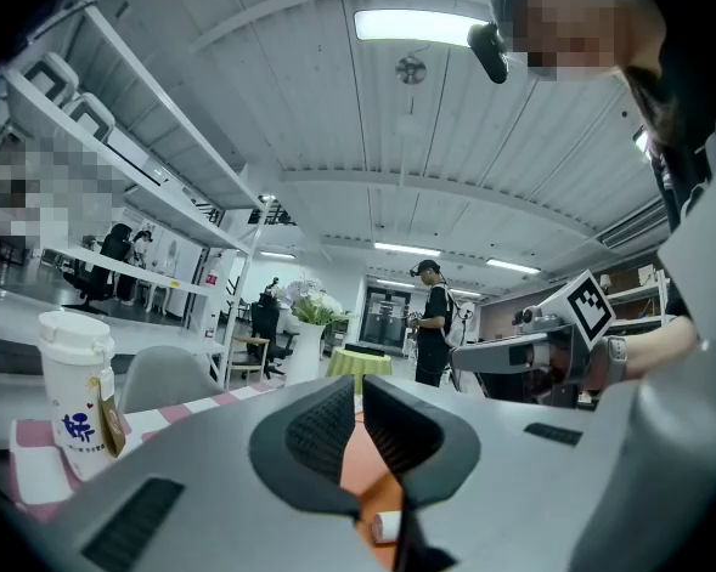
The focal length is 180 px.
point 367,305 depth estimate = 4.69 metres
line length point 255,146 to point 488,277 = 5.53 metres
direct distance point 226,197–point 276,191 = 1.20 metres
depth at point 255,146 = 1.71 metres
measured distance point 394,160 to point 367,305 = 3.41 metres
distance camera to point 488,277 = 4.30 metres
